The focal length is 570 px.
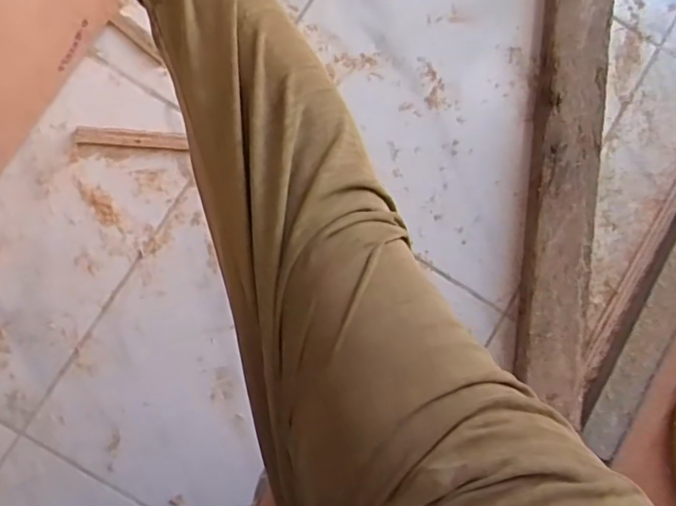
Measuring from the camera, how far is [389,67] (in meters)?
0.716

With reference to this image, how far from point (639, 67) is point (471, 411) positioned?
26.63 inches

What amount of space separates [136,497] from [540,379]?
478mm

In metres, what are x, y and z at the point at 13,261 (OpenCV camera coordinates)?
(-0.370, 0.011, 0.666)

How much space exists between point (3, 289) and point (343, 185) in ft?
1.735

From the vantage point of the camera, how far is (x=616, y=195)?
0.710 metres

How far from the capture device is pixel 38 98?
0.661 metres

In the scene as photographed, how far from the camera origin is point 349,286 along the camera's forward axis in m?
0.264

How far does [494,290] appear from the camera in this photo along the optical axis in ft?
2.270

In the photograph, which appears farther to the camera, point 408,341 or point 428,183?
point 428,183

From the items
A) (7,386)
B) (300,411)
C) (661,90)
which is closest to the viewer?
(300,411)

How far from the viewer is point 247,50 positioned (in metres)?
0.320

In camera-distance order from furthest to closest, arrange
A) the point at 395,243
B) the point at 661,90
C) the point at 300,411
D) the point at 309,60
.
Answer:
1. the point at 661,90
2. the point at 309,60
3. the point at 395,243
4. the point at 300,411

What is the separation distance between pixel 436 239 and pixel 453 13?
0.935ft

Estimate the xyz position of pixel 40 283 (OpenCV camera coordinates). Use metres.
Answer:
(-0.339, 0.036, 0.665)

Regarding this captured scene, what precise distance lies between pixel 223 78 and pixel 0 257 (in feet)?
1.596

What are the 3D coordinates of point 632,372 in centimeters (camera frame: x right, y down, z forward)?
(35.3, 14.3, 65.8)

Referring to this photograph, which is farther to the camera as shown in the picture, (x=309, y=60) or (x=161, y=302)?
(x=161, y=302)

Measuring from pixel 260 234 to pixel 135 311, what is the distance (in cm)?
42.2

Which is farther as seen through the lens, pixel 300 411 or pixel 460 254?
pixel 460 254

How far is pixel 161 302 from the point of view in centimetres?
66.1

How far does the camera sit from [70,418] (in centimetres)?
64.5

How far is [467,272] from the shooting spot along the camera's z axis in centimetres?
69.0
